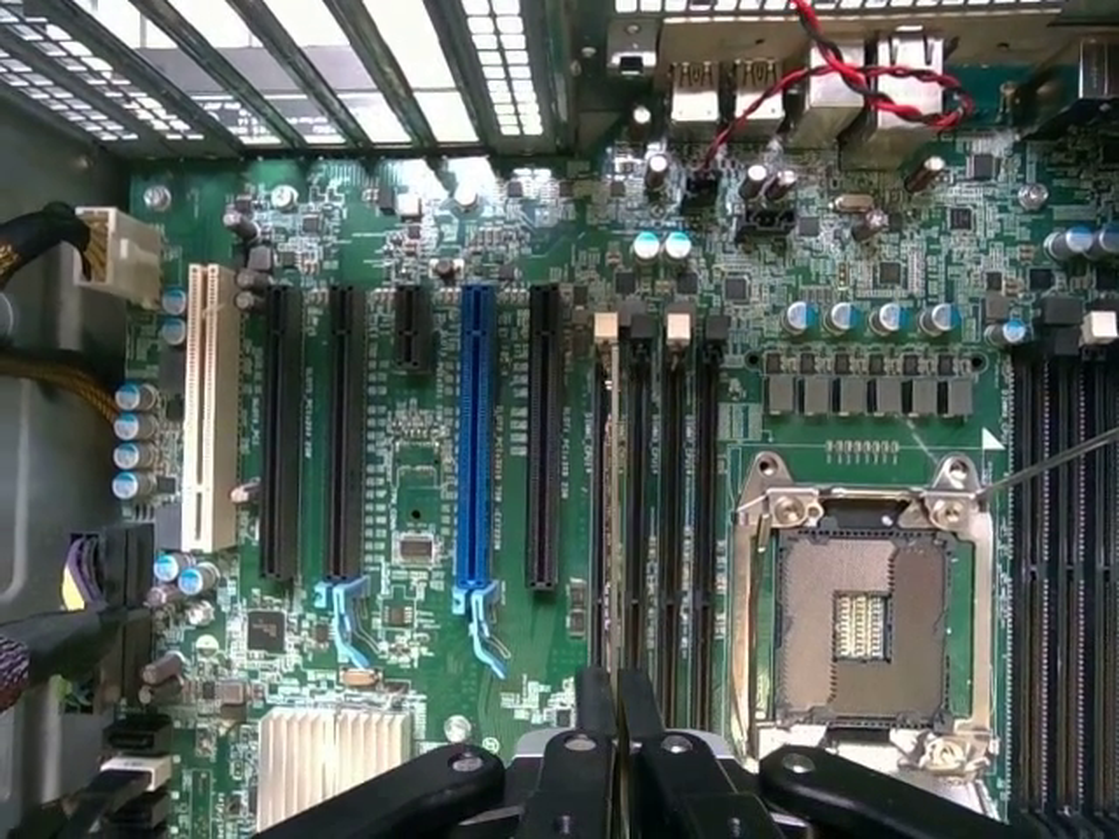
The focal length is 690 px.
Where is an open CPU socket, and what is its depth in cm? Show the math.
Pixel: (861, 623)
Endpoints: (737, 631), (990, 633)
Size in the image = √((990 − 737)² + (633 − 631)²) = 253 px
Physical size ≈ 7.5 cm
Distance = focal length × physical size ÷ size in the image = 690 × 7.5 ÷ 253 = 20.5 cm
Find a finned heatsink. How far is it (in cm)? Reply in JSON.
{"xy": [331, 759], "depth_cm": 20.7}
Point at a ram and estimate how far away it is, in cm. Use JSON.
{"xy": [609, 507], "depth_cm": 20.9}
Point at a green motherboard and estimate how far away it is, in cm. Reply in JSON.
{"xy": [418, 525], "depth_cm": 21.4}
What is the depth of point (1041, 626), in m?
0.201
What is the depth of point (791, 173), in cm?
19.9
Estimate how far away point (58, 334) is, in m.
0.203
